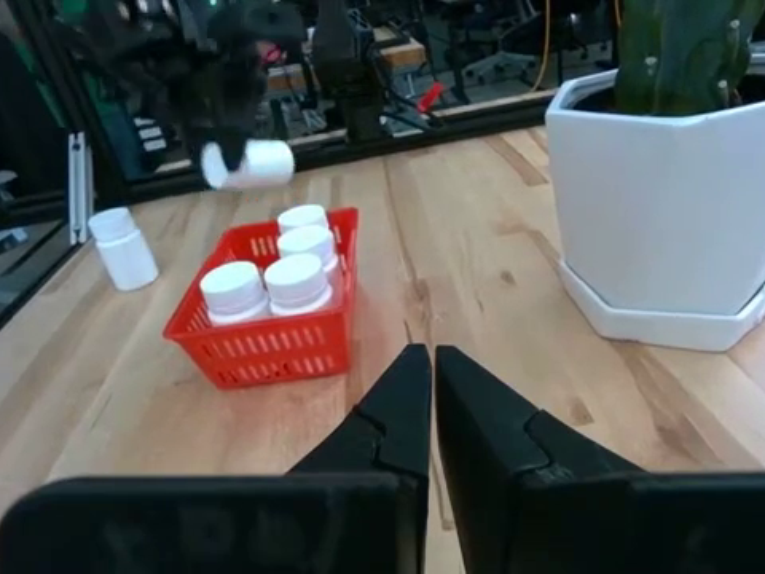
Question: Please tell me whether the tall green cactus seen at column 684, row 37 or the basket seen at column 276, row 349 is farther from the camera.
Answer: The basket.

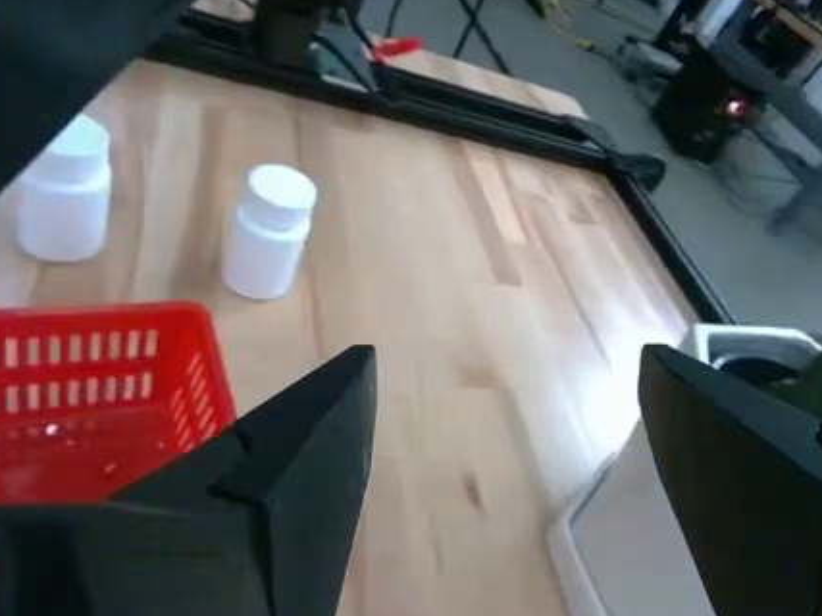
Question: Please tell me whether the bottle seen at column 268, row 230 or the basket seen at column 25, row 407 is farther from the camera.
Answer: The bottle.

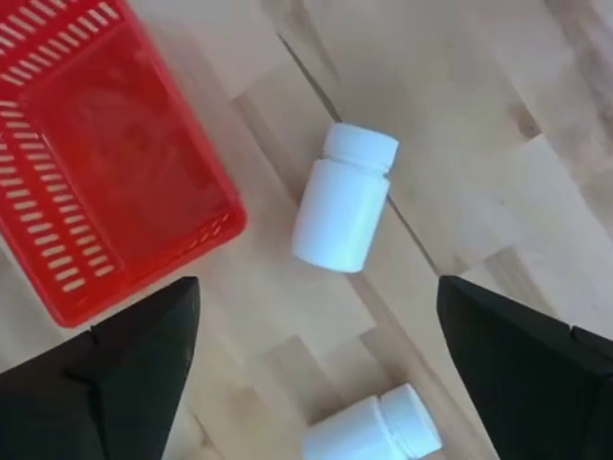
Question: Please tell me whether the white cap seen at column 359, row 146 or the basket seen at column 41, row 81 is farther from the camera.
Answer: The basket.

